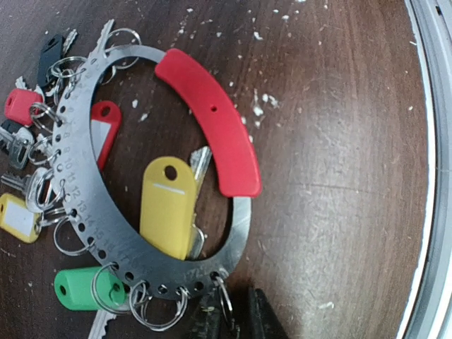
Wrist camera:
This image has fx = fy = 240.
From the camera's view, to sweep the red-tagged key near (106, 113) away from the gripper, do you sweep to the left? yes
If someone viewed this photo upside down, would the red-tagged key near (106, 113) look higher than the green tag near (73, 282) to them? no
